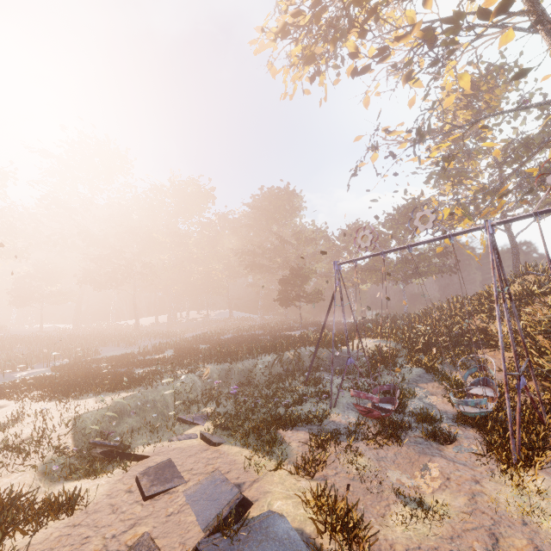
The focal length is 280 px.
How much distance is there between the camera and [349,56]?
17219 millimetres

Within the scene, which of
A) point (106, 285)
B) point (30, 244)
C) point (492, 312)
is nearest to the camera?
point (492, 312)

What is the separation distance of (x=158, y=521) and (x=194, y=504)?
2.54ft

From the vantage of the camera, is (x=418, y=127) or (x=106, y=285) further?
(x=106, y=285)

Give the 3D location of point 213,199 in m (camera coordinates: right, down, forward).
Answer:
(-15.65, -19.10, 69.06)

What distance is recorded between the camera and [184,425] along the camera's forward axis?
11.2m

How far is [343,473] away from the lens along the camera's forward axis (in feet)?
23.1

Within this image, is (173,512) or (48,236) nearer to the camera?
(173,512)

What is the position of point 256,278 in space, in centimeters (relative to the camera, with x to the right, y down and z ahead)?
(-551, 86, 7831)

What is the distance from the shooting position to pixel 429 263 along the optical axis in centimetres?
4191

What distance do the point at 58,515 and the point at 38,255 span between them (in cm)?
7468

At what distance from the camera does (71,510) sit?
650 cm

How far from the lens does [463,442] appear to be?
8398 mm

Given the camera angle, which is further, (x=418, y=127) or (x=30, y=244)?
(x=30, y=244)

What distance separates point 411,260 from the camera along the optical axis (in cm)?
4178

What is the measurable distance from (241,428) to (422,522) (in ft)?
19.6

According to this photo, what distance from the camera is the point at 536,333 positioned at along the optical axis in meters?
13.7

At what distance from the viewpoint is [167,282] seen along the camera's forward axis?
59.3 metres

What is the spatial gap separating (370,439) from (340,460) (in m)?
1.56

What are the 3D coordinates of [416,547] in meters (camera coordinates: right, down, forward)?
(2.44, 4.72, 4.79)

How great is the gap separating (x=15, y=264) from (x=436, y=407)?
8564cm

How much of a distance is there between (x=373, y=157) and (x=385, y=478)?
709 inches

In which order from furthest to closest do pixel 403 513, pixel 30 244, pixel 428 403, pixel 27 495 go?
pixel 30 244, pixel 428 403, pixel 27 495, pixel 403 513
